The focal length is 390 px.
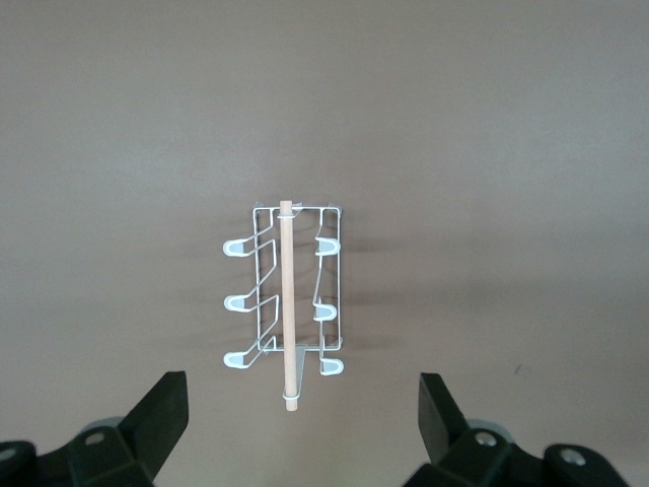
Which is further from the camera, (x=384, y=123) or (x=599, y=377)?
(x=599, y=377)

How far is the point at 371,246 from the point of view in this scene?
620 mm

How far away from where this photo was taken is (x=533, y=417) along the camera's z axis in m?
0.662

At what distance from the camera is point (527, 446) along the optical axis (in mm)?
669

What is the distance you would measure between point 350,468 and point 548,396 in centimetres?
35.7

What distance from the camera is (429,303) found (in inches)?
24.94

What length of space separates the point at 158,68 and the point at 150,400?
23.19 inches

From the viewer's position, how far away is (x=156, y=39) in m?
0.577

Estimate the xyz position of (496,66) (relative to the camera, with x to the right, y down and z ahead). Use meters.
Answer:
(0.252, -0.271, 0.583)

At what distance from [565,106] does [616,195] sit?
16.2cm

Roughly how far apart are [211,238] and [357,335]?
0.280 meters

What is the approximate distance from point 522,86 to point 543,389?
0.489 metres

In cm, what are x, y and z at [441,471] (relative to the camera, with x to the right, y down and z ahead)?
(2.5, 4.9, 8.6)

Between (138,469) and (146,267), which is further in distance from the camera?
(146,267)

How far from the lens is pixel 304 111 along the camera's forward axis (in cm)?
59.1

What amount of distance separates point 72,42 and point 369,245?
1.764 feet

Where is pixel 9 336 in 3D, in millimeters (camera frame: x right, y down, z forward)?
(-521, 145, 639)

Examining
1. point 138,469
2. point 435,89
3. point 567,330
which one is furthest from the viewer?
point 567,330

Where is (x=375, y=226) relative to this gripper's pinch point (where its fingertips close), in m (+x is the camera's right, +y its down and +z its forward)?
(0.085, -0.095, 0.452)

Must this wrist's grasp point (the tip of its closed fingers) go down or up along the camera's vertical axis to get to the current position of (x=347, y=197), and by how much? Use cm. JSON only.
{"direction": "up", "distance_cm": 14.0}

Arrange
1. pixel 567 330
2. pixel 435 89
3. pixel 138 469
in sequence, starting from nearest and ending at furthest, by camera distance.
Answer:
1. pixel 138 469
2. pixel 435 89
3. pixel 567 330

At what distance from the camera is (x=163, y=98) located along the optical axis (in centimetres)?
58.9

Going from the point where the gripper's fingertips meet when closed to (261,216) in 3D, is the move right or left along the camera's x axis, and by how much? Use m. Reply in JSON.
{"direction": "left", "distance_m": 0.093}

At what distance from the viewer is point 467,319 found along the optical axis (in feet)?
2.091

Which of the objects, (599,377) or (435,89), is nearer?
(435,89)

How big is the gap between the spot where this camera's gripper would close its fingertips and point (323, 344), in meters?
0.482

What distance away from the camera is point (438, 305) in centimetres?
63.4
